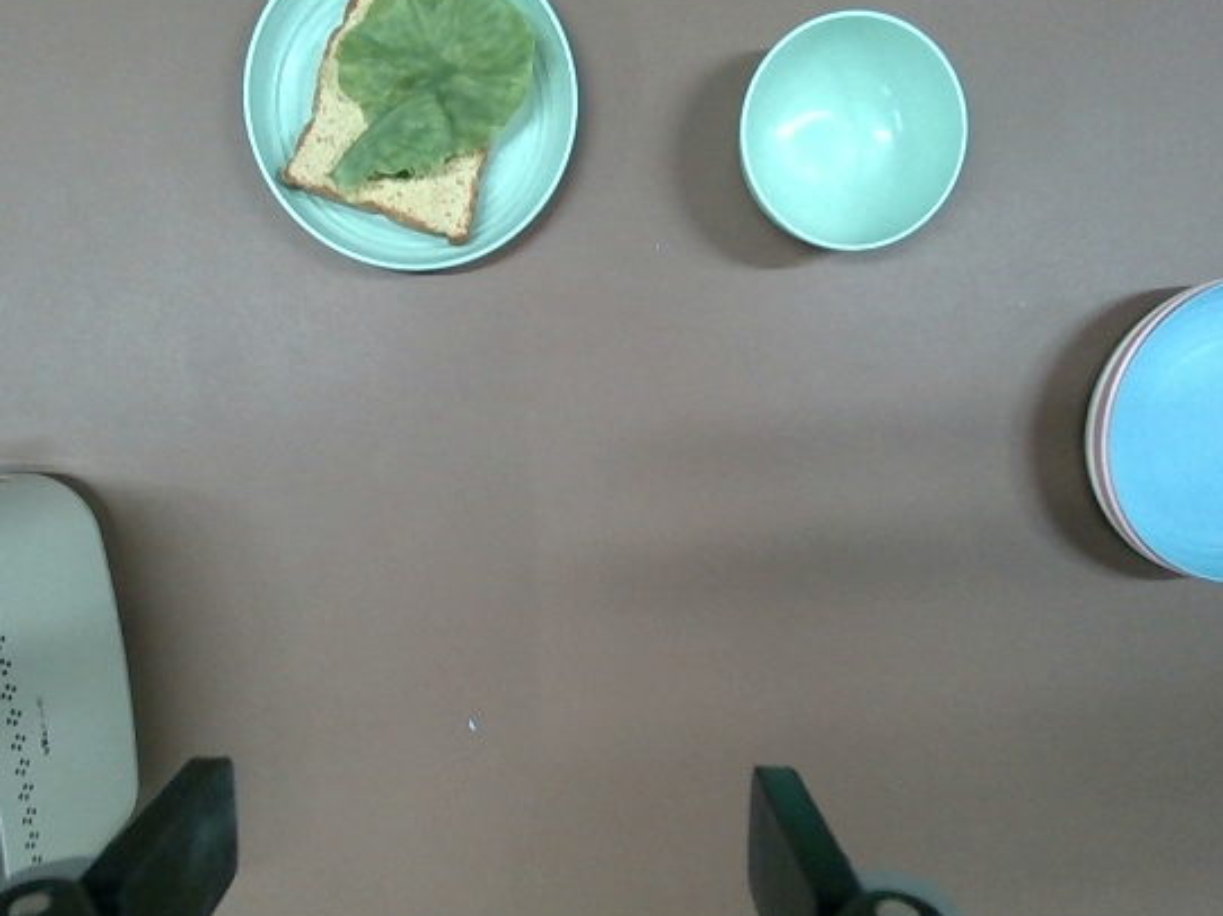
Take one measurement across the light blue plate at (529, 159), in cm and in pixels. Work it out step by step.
Real size ≈ 20.2 cm
Edge pixels: (244, 101), (578, 101)
Size in the image = 578 - 244 = 334 px
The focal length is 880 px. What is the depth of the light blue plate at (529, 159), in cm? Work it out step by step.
Distance = focal length * real size / size in the image = 880 * 20.2 / 334 = 53.2 cm
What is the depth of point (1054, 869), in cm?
62.5
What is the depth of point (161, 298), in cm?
55.3
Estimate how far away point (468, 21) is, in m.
0.517
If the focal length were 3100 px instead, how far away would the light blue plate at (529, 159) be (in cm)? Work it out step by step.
Distance = focal length * real size / size in the image = 3100 * 20.2 / 334 = 187.5 cm
